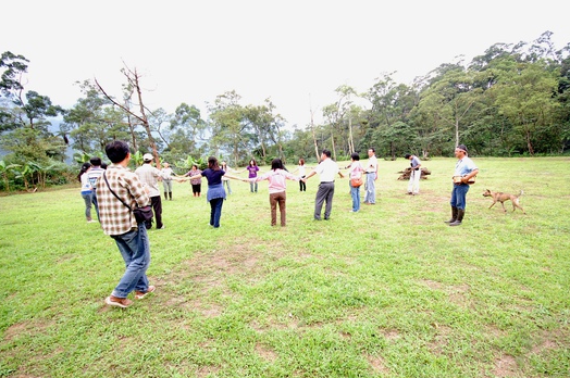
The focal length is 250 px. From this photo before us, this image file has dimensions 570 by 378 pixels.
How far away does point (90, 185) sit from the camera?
7689 millimetres

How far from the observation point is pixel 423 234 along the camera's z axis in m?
5.61

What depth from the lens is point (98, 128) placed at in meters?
30.5

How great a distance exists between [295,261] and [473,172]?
15.2ft

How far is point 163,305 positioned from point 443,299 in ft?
12.5

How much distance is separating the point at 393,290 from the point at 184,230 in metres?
5.52

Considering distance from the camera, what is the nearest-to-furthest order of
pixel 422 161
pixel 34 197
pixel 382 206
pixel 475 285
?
pixel 475 285 → pixel 382 206 → pixel 34 197 → pixel 422 161

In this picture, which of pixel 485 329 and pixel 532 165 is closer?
pixel 485 329

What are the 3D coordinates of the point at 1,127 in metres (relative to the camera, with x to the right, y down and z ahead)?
(-32.14, -7.00, 29.69)

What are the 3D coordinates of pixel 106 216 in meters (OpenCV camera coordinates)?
(-2.13, 0.33, 3.06)

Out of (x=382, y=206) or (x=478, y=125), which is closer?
(x=382, y=206)

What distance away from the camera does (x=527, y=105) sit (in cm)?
2472

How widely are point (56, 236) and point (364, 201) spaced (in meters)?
9.55

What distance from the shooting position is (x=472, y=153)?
33641 millimetres

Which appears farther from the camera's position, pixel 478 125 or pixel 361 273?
pixel 478 125

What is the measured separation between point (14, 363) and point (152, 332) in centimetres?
128

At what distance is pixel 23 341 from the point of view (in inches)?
117

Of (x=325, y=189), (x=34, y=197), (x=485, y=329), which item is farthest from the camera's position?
(x=34, y=197)

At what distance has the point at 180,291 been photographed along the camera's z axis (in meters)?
3.81

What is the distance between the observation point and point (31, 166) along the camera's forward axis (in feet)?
69.5

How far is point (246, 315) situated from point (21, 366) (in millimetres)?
2263

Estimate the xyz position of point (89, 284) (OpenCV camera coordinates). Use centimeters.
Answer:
(-319, 156, 421)

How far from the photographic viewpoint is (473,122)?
32672mm
